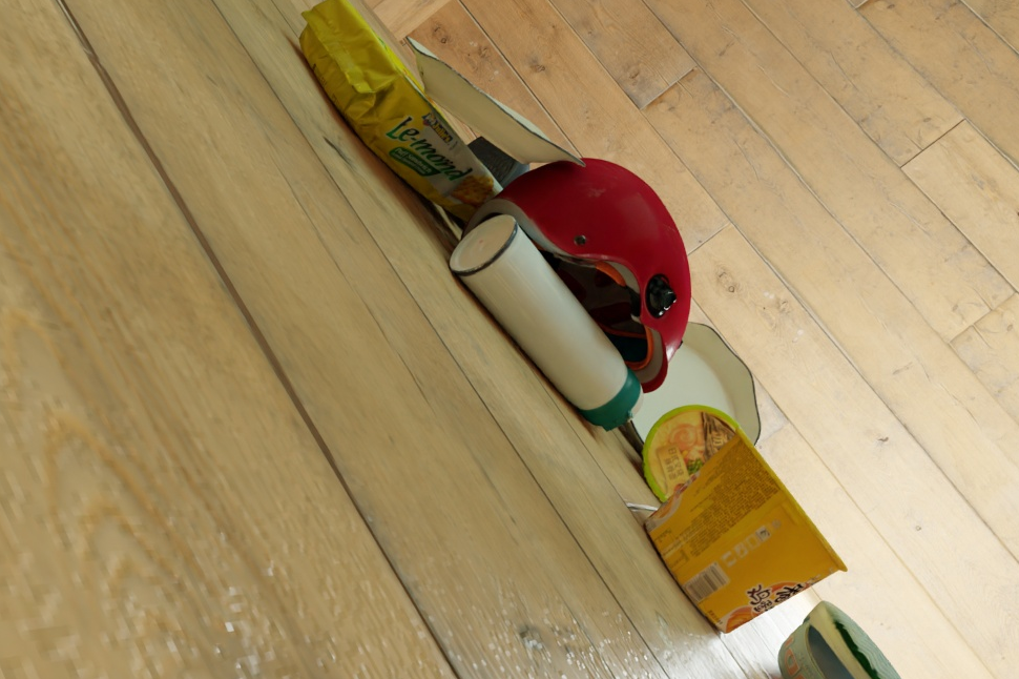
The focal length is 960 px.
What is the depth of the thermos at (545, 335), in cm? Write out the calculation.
Opposite edges: (470, 230), (632, 413)
True span across the view ≈ 21.4 cm
Span in the image = sqrt((632 - 470)^2 + (413 - 230)^2) = 244 px
Distance from the camera = focal length * true span / span in the image = 960 * 21.4 / 244 = 84.2 cm
